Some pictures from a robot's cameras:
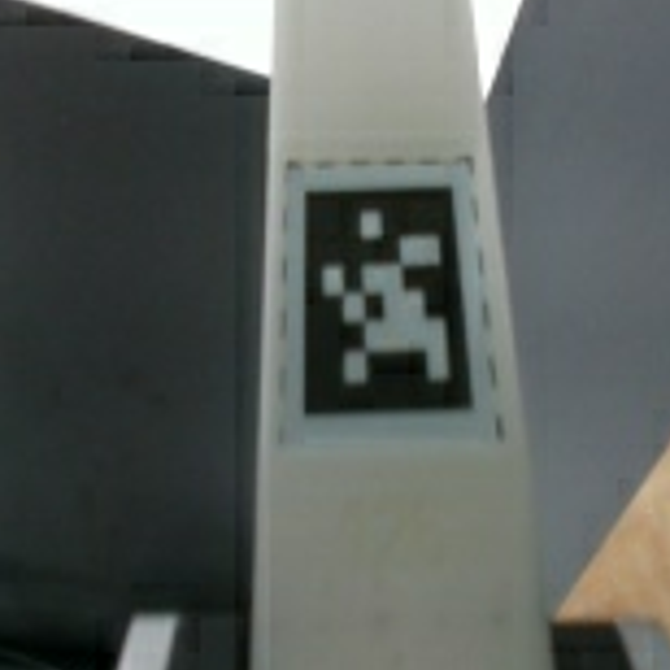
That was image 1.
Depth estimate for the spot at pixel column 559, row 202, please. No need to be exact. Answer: 26 cm.
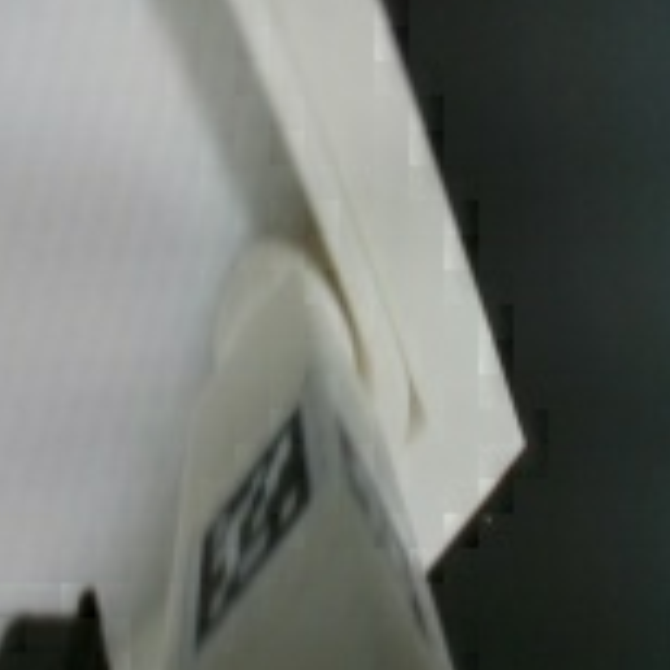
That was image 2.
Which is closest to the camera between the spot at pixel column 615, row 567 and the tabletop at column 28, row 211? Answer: The tabletop at column 28, row 211.
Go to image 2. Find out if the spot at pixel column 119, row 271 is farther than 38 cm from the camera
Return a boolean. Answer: False
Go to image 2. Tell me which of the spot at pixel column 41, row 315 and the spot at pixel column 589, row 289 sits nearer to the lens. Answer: The spot at pixel column 41, row 315.
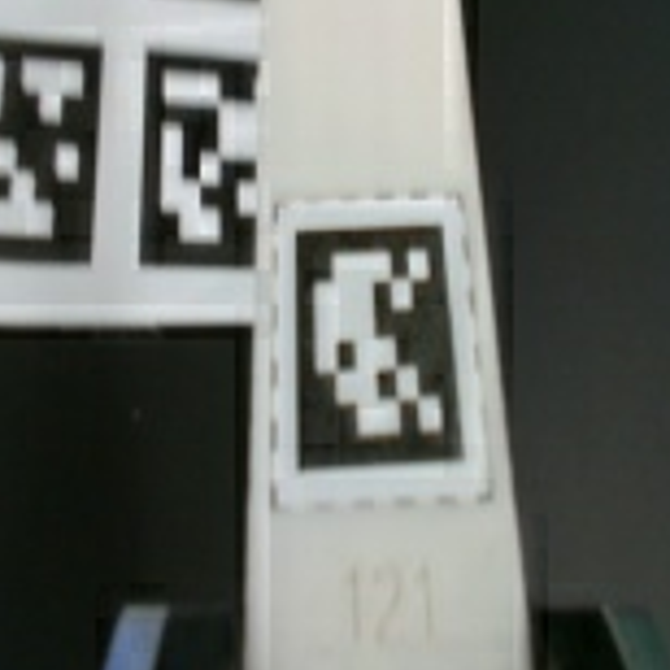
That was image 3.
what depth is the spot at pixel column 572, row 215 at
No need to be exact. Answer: 24 cm.
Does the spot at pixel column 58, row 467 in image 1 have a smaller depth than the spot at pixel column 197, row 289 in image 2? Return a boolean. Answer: False
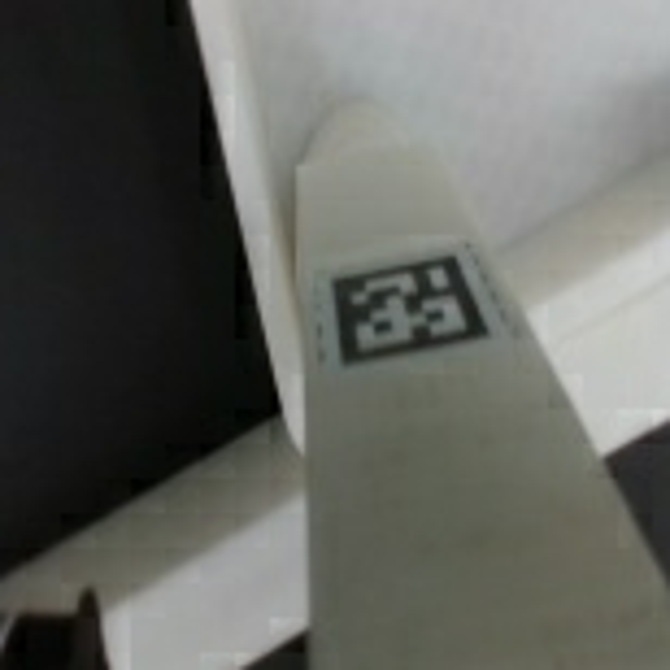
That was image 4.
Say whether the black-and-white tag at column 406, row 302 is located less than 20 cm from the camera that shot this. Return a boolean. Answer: True
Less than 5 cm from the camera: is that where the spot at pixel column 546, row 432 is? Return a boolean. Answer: False
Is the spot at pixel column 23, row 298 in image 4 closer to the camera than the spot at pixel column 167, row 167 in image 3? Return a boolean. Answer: True
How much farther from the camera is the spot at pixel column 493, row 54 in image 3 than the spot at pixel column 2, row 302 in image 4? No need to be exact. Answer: 8 cm.
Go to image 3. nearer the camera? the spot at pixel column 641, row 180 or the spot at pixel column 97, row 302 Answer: The spot at pixel column 97, row 302.
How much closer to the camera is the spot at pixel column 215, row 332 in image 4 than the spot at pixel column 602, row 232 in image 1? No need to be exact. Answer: 9 cm.
